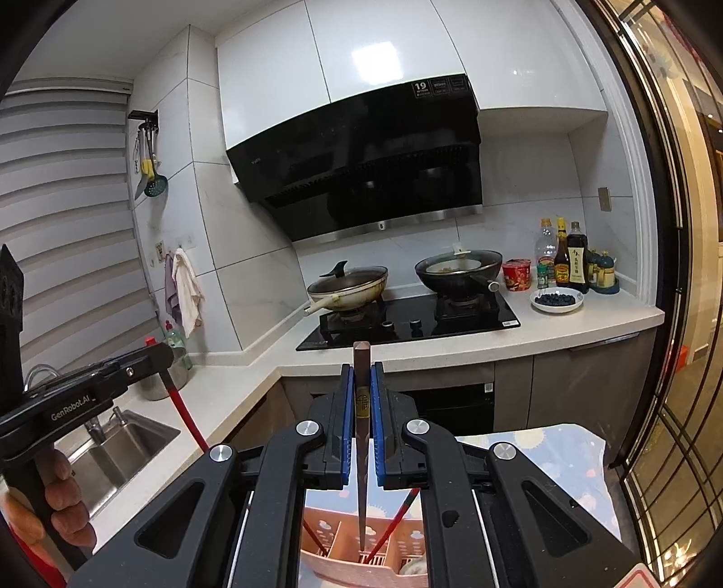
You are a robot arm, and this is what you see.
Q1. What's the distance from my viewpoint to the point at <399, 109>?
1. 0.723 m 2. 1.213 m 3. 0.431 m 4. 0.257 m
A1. 1.

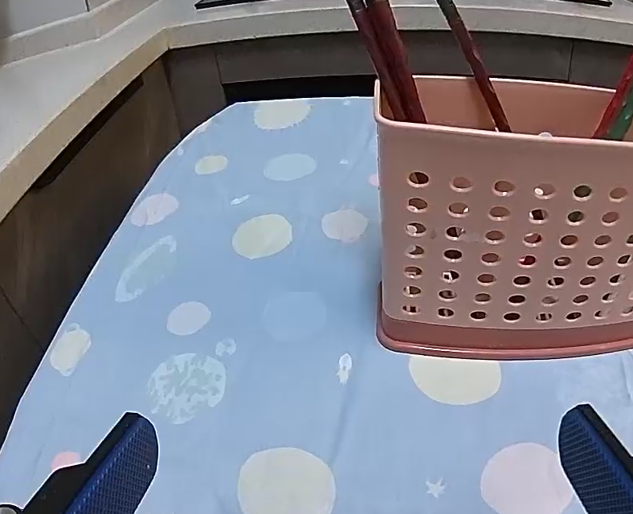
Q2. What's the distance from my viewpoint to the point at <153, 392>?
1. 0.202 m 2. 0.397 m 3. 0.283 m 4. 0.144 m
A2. 3.

